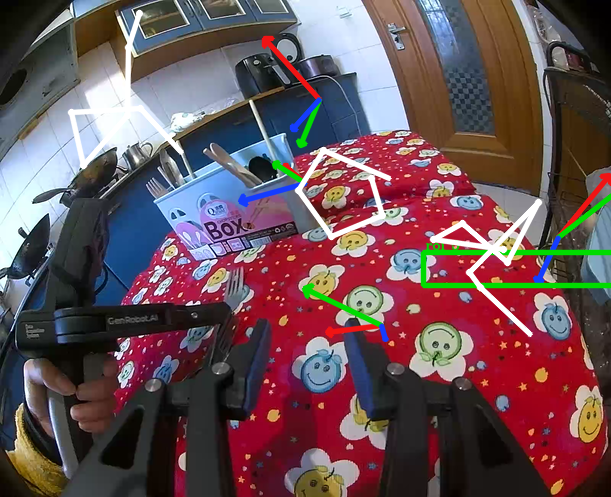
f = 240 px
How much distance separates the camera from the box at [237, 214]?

That's 25.5 centimetres.

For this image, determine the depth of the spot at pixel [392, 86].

Estimated at 103.5 centimetres.

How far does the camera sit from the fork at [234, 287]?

Somewhere near 23.5 centimetres.

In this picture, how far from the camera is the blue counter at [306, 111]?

Approximately 97.2 centimetres.

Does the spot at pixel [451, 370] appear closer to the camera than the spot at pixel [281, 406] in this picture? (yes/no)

yes

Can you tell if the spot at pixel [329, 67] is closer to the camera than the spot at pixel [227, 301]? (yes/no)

no

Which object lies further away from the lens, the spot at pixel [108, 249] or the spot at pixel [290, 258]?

I'd go with the spot at pixel [108, 249].

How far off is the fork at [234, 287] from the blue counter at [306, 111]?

Around 107.3 centimetres.

